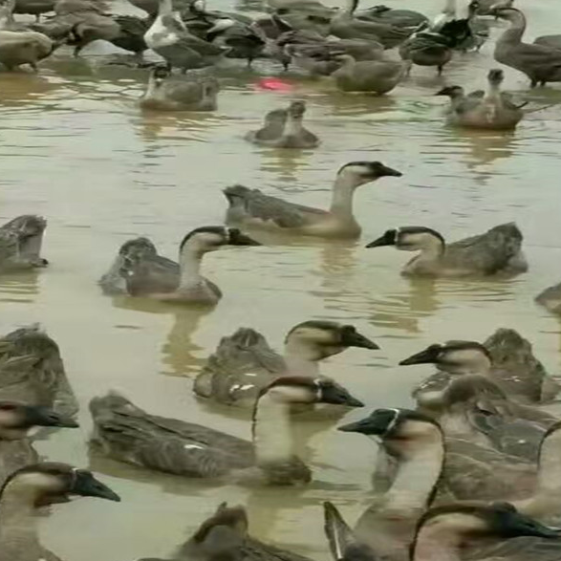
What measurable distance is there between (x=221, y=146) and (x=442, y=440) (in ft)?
15.6

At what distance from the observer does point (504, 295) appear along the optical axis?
21.9 feet

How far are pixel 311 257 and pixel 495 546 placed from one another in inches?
127

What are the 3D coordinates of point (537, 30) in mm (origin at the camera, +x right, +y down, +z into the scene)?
(2072, -2018, 13617)

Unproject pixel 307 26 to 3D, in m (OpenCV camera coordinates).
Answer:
(0.20, -1.91, 12.68)

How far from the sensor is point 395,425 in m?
4.54

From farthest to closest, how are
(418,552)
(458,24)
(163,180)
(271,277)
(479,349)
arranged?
1. (458,24)
2. (163,180)
3. (271,277)
4. (479,349)
5. (418,552)

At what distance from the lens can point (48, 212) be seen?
761 centimetres

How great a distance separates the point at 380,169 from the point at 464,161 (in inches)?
48.4

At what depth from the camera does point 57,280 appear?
261 inches

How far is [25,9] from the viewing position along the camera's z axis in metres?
13.2

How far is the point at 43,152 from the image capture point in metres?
8.70

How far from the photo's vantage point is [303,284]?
22.2ft

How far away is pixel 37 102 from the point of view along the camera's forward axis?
398 inches

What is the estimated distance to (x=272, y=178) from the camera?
8451 mm

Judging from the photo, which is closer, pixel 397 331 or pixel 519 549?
pixel 519 549

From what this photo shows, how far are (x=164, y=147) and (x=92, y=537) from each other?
4.81 metres

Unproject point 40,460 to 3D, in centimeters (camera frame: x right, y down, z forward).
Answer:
(-70, 52, 489)

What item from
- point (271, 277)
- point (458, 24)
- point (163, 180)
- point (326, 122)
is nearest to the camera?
point (271, 277)

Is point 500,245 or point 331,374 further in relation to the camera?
point 500,245

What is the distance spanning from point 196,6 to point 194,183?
4.89 meters

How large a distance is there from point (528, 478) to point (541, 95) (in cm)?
672

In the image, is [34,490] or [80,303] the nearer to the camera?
[34,490]
